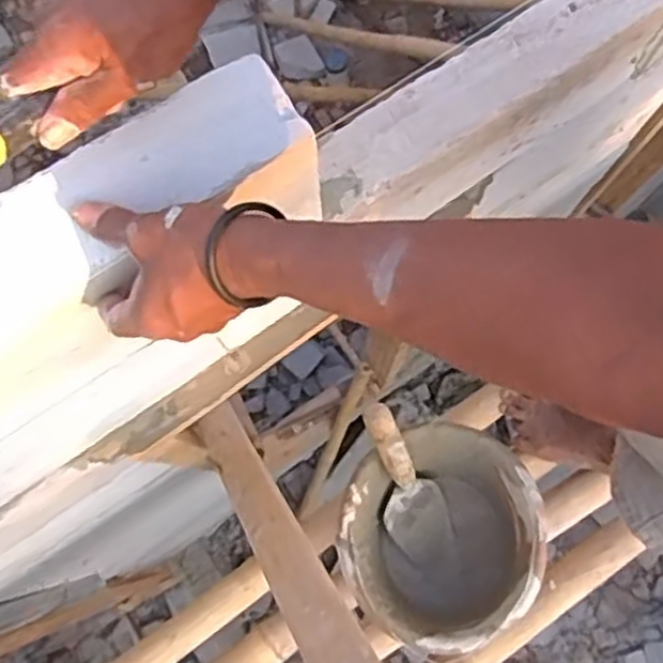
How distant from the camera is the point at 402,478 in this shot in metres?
1.051

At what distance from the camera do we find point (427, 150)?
0.732 meters

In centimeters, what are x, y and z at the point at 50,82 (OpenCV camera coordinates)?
(-15.6, -13.9, 44.0)

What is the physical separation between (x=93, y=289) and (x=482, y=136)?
0.426 m

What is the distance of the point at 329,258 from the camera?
15.41 inches

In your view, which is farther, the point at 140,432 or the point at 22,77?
the point at 140,432

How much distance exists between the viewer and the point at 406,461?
3.398 ft

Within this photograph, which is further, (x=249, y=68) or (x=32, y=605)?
(x=32, y=605)

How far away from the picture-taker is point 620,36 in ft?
2.540

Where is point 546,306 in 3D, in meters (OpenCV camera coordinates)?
(0.088, -0.011, 0.317)

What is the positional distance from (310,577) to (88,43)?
0.542 m

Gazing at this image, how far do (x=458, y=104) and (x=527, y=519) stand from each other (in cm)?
53.9

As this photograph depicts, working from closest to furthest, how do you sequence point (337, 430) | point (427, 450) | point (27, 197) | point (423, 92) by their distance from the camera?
point (27, 197) < point (423, 92) < point (427, 450) < point (337, 430)

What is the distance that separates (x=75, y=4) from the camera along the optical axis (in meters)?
0.422

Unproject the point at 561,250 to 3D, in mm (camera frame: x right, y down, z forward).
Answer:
(99, -35, 332)

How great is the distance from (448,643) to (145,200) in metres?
0.696

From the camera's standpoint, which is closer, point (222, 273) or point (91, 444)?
point (222, 273)

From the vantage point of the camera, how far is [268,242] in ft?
1.351

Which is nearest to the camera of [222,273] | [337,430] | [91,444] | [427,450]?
[222,273]

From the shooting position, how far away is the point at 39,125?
441 millimetres

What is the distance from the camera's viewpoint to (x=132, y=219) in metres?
0.455

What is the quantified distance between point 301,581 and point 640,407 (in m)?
0.556
